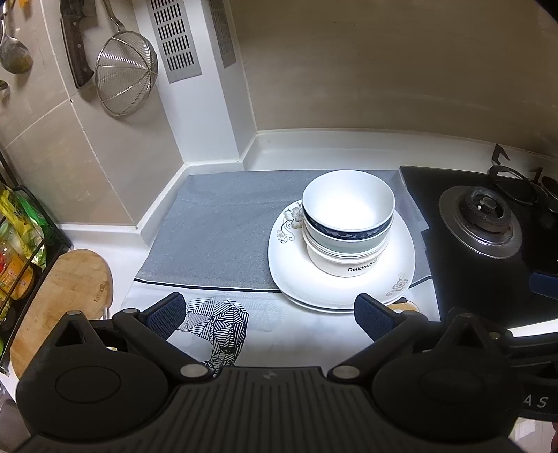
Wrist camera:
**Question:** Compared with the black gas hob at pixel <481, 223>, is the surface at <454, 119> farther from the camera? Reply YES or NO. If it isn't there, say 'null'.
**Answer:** YES

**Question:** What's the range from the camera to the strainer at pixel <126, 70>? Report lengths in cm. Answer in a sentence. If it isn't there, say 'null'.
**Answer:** The estimated depth of the strainer at pixel <126, 70> from the camera is 31.2 cm.

